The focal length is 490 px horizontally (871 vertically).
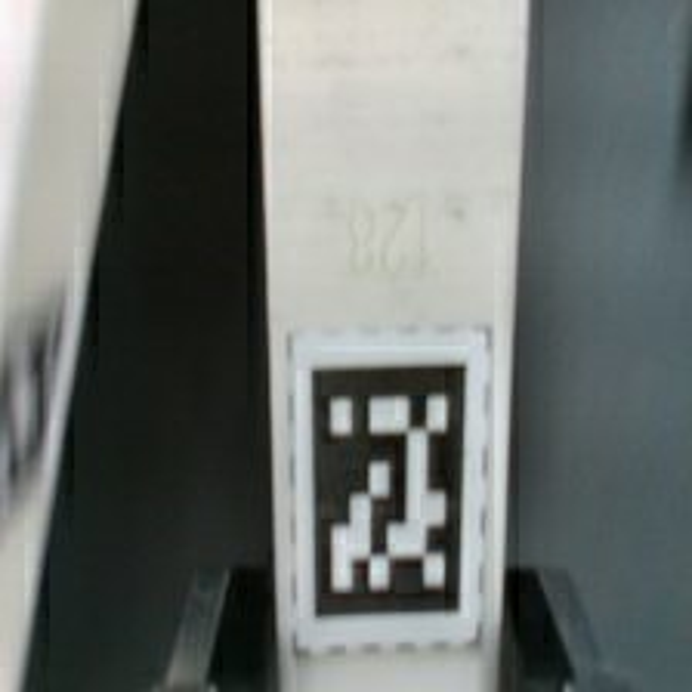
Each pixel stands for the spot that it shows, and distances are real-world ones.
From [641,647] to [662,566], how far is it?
13 millimetres

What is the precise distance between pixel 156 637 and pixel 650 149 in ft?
0.421

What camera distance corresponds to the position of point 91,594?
114 mm

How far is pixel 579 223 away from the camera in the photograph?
0.353 feet

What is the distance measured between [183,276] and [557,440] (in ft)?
0.287

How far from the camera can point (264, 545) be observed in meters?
0.114

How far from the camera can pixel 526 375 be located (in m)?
0.112

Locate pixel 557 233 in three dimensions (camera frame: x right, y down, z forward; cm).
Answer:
(4.5, -1.3, 10.8)

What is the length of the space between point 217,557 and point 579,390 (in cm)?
8.7

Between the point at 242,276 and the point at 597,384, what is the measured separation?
0.269ft

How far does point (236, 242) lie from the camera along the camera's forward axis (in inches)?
4.12

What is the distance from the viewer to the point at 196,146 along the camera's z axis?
0.102 m

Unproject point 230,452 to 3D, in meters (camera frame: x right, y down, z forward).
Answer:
(-0.027, 0.014, 0.111)

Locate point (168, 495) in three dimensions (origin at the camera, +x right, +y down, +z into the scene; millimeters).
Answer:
(-42, 20, 112)

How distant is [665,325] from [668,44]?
0.115 feet

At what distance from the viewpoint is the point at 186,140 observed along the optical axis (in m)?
0.101

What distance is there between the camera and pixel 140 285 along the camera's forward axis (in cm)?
10.5

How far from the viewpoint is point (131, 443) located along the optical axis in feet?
0.360
